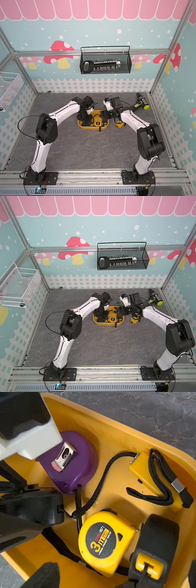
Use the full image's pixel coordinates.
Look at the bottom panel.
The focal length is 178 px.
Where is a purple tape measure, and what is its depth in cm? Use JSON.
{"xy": [70, 463], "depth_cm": 22.2}
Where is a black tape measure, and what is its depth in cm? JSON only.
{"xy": [30, 504], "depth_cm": 20.0}
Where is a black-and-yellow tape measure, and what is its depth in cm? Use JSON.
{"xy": [153, 554], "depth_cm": 14.5}
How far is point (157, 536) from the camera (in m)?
0.153
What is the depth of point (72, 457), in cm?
22.2
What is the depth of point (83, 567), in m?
0.216
